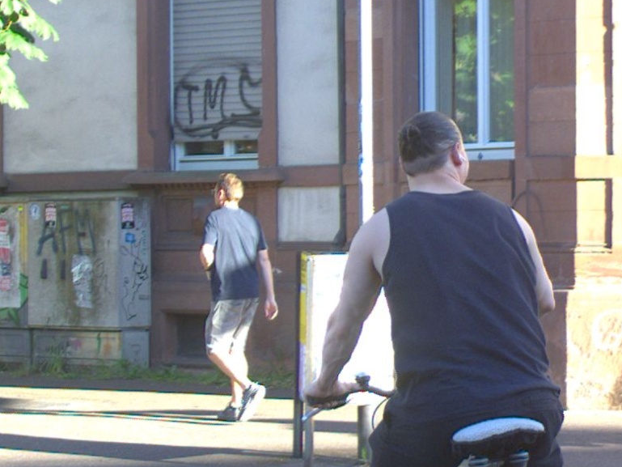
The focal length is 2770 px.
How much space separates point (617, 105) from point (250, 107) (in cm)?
465

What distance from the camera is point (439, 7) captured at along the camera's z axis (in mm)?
21138

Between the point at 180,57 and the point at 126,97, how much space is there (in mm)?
728

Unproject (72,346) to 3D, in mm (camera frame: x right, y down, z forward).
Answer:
(-2029, 951, 23574)

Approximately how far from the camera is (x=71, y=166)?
24378 mm

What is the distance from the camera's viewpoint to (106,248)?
76.3ft

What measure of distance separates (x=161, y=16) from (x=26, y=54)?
305 centimetres

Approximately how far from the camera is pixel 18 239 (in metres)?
24.0

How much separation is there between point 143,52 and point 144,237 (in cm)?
176

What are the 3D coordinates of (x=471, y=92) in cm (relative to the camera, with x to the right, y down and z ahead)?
(123, -108, 2128)

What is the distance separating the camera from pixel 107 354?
2335 centimetres

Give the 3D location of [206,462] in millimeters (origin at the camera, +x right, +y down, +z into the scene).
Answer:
(-657, 1432, 17463)

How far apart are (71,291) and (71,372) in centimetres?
69

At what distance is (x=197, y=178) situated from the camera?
23.5 m

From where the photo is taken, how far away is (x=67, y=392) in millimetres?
23055

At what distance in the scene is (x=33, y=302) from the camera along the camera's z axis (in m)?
23.9

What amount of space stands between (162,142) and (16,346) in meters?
2.24

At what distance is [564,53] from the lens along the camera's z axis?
19668mm
